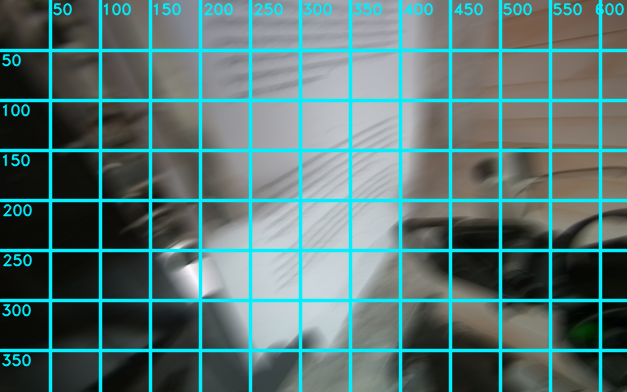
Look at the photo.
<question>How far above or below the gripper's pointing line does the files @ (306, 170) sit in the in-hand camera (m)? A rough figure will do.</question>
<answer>up by 0.05 m</answer>
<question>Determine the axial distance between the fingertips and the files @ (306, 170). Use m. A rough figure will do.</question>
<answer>0.06 m</answer>
